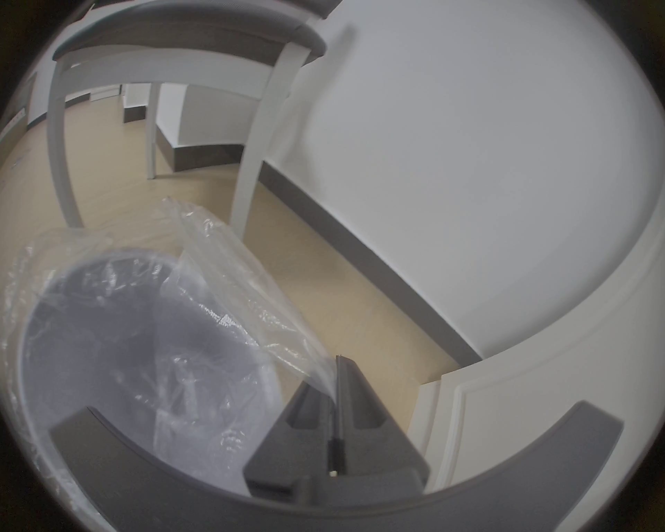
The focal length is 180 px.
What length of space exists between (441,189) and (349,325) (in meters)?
0.427

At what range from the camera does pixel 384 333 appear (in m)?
0.496

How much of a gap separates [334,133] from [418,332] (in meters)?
0.698

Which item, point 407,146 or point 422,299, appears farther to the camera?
point 422,299

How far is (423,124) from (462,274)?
1.367ft

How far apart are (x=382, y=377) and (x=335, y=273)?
32.1 centimetres

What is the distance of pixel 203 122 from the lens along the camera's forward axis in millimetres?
422

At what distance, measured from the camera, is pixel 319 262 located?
0.552m

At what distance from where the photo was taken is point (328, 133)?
0.456 m

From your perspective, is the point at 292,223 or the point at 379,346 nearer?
the point at 379,346

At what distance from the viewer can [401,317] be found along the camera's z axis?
0.578m

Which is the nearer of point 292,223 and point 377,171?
point 377,171

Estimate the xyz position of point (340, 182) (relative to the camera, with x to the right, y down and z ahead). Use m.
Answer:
(0.026, -0.256, 0.514)

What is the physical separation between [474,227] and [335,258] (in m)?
0.426

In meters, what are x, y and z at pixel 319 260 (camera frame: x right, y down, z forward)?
(-0.039, -0.019, 0.556)

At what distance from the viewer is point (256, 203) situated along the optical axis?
57.5 cm

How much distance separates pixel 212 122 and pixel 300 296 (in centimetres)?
67.7

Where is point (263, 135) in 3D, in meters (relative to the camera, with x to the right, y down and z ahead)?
(-0.081, -0.153, 0.172)

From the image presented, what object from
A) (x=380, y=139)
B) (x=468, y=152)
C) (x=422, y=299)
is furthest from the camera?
(x=422, y=299)

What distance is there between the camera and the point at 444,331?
0.543 m

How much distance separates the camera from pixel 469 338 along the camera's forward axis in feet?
1.685

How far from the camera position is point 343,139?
0.446 meters

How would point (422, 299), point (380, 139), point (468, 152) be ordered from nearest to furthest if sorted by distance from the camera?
1. point (468, 152)
2. point (380, 139)
3. point (422, 299)
